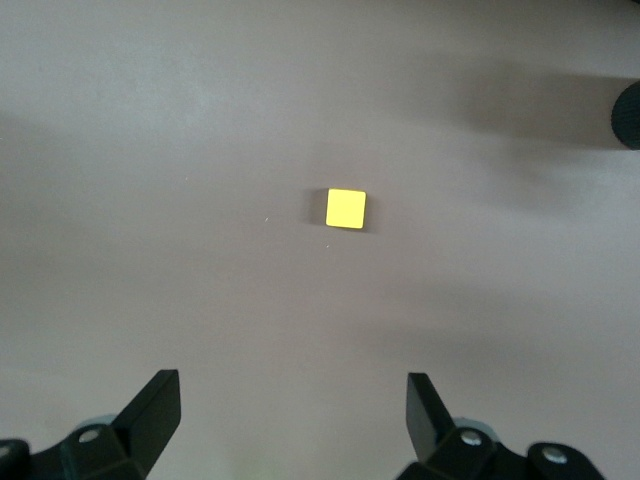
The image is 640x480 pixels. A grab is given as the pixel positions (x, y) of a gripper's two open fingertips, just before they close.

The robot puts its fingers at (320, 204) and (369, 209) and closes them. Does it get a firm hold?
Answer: Yes

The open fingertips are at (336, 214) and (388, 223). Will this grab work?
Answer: No

